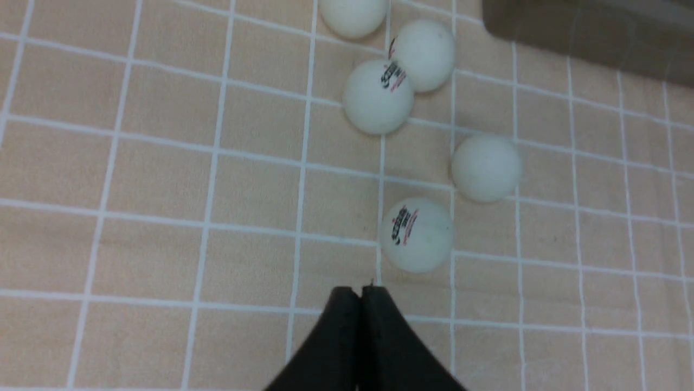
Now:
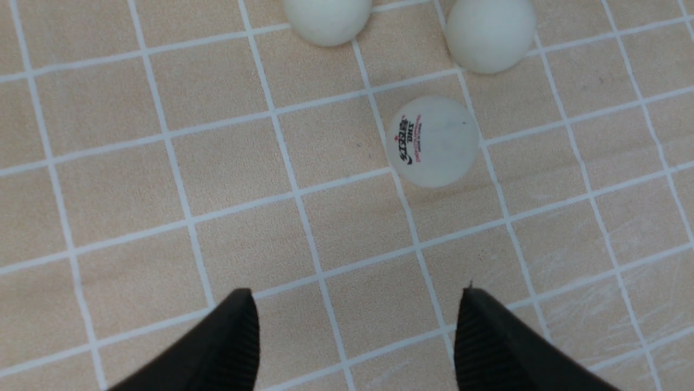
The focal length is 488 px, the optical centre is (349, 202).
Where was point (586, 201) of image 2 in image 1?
[516, 330]
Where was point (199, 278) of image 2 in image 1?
[195, 273]
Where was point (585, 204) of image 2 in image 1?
[514, 332]
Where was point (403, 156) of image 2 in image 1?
[394, 236]
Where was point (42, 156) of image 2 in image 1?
[111, 127]
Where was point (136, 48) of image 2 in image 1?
[219, 74]
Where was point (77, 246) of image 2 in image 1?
[108, 209]
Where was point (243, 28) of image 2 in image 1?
[305, 93]
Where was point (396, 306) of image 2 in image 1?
hidden
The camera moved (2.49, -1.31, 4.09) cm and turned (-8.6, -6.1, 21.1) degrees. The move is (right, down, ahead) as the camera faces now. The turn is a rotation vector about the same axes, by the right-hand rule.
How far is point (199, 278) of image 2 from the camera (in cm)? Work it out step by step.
In image 1: (195, 273)
Lens distortion: small
Without the rotation = (195, 273) rotated by (8.6, 6.1, -21.1) degrees = (273, 239)
Parallax in x = 273 - 199 = 74 px
Pixels from centre = 273 - 349 = -76 px
Depth = (focal length · move right - pixels from centre · move ahead) / parallax = (488 · 2.49 - (-76) · 4.09) / 74 = (1215.12 - (-310.84)) / 74 = 1525.96 / 74 = 20.6 cm
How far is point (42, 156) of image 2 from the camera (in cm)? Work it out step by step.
In image 1: (111, 127)
Lens distortion: small
Without the rotation = (111, 127) rotated by (8.6, 6.1, -21.1) degrees = (144, 137)
Parallax in x = 144 - 42 = 102 px
Pixels from centre = 144 - 349 = -205 px
Depth = (focal length · move right - pixels from centre · move ahead) / parallax = (488 · 2.49 - (-205) · 4.09) / 102 = (1215.12 - (-838.45)) / 102 = 2053.57 / 102 = 20.1 cm
